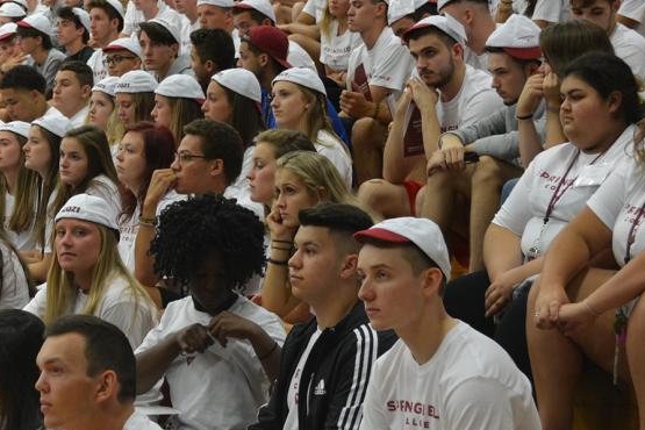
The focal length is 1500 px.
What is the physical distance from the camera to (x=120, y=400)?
3.26 metres

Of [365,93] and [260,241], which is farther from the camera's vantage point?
[365,93]

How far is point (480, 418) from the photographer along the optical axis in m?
3.17

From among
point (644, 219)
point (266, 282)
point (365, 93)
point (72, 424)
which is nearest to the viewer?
point (72, 424)

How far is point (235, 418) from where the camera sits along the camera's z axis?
13.6 ft

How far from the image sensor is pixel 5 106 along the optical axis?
7.42 metres

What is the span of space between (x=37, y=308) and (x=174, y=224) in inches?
27.2

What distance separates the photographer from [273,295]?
181 inches

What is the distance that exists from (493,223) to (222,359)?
0.88 m

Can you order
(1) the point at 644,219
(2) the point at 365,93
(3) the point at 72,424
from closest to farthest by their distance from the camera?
1. (3) the point at 72,424
2. (1) the point at 644,219
3. (2) the point at 365,93

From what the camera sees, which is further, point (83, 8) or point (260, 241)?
point (83, 8)

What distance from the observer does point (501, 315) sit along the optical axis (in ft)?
13.9

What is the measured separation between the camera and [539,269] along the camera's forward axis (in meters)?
4.08

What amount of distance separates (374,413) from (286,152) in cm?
146

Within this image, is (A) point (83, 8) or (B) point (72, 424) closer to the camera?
(B) point (72, 424)

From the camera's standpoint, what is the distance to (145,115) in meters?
6.39

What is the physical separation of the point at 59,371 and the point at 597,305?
1.29 m

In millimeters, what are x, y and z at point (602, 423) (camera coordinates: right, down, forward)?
(725, 541, 4039)

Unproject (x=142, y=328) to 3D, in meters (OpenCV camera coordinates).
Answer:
(-0.54, 0.34, 4.53)

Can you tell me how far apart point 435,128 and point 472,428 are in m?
2.48

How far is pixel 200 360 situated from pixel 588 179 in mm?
1173

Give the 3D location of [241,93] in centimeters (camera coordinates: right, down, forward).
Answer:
(-31, -47, 580)

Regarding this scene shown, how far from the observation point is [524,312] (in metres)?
4.02
